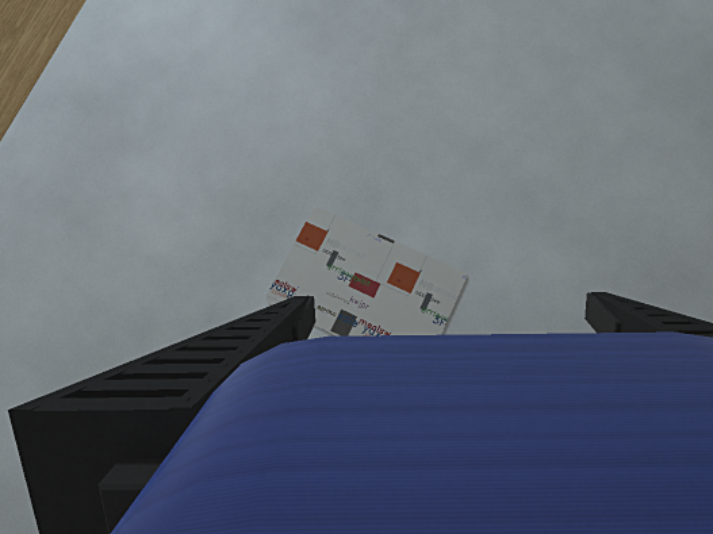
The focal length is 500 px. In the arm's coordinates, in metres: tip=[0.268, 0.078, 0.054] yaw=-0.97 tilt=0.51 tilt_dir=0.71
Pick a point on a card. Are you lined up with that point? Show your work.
Card: at (365, 280)
Spot straight below the gripper: (449, 331)
Gap right in the image ≈ -0.041 m
Gap up in the image ≈ 0.025 m
Image right, in the arm's axes = (cos(yaw), sin(yaw)) = (cos(-0.97), sin(-0.97)) = (0.565, -0.825)
Image up, in the arm's axes = (-sin(yaw), cos(yaw)) = (0.825, 0.565)
Move = gap right * image right + gap up * image up = -0.041 * (0.565, -0.825) + 0.025 * (0.825, 0.565) = (-0.003, 0.048) m
Target = tip + move = (0.268, 0.078) + (-0.003, 0.048) = (0.265, 0.126) m
Distance to move = sqrt((-0.003)^2 + 0.048^2) = 0.048 m
Lined up (within 0.02 m)? 0.048 >= 0.02, so no
